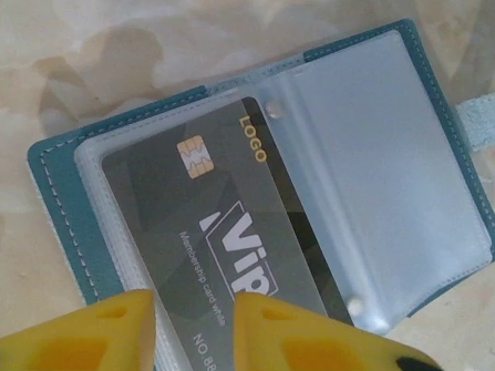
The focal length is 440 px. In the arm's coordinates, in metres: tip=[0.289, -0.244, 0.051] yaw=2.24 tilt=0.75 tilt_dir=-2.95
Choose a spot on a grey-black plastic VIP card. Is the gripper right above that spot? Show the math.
Grey-black plastic VIP card: at (209, 217)
Spot straight below the gripper: (155, 298)
Gap right in the picture ≈ 0.016 m
Gap up in the picture ≈ 0.022 m
Picture right, in the arm's axes = (cos(yaw), sin(yaw)) = (cos(2.24), sin(2.24)) = (-0.620, 0.784)
Picture up, in the arm's axes = (-sin(yaw), cos(yaw)) = (-0.784, -0.620)
Move = gap right * picture right + gap up * picture up = 0.016 * (-0.620, 0.784) + 0.022 * (-0.784, -0.620) = (-0.027, -0.001) m
New position = tip + move = (0.289, -0.244) + (-0.027, -0.001) = (0.262, -0.245) m
Distance to move = sqrt((-0.027)^2 + (-0.001)^2) = 0.027 m
Lined up (within 0.02 m)? 0.027 >= 0.02, so no
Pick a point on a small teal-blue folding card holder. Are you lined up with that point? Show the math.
Small teal-blue folding card holder: at (55, 189)
Spot straight below the gripper: (155, 298)
Gap right in the picture ≈ -0.027 m
Gap up in the picture ≈ 0.028 m
Picture right, in the arm's axes = (cos(yaw), sin(yaw)) = (cos(2.24), sin(2.24)) = (-0.620, 0.784)
Picture up, in the arm's axes = (-sin(yaw), cos(yaw)) = (-0.784, -0.620)
Move = gap right * picture right + gap up * picture up = -0.027 * (-0.620, 0.784) + 0.028 * (-0.784, -0.620) = (-0.005, -0.039) m
New position = tip + move = (0.289, -0.244) + (-0.005, -0.039) = (0.284, -0.283) m
Distance to move = sqrt((-0.005)^2 + (-0.039)^2) = 0.039 m
Lined up (within 0.02 m)? 0.039 >= 0.02, so no
